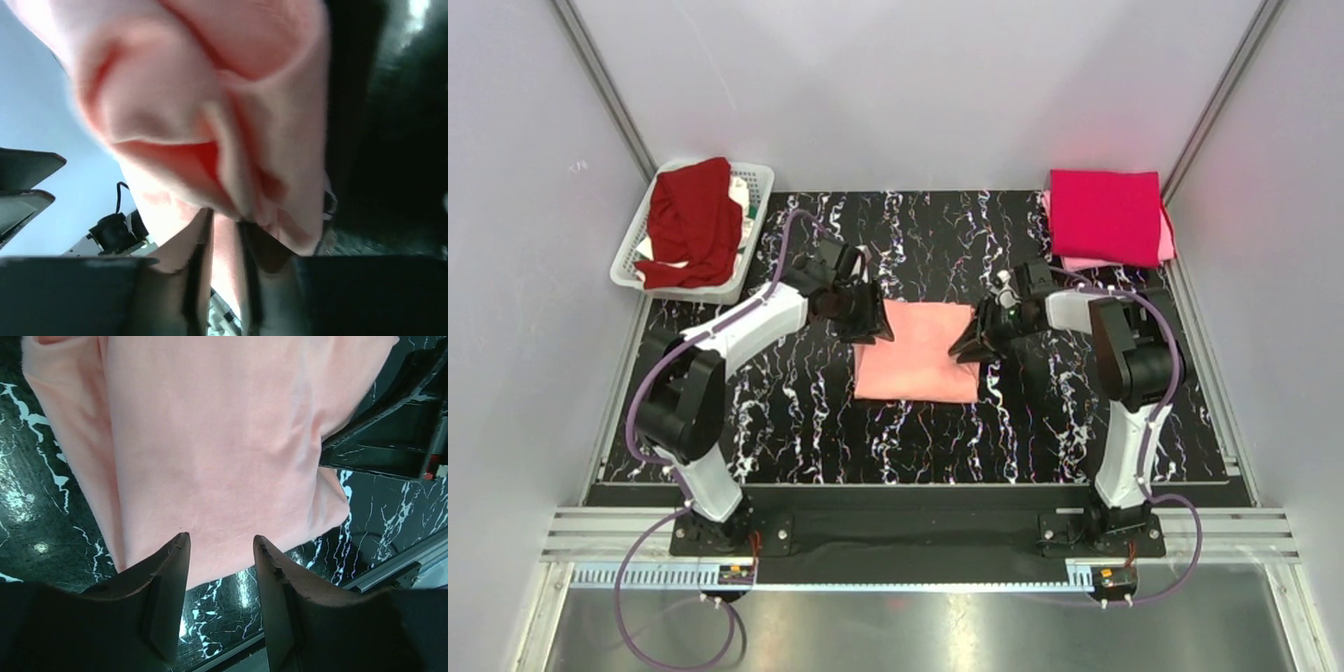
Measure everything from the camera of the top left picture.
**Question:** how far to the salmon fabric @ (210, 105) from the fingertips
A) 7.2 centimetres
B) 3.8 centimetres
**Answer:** A

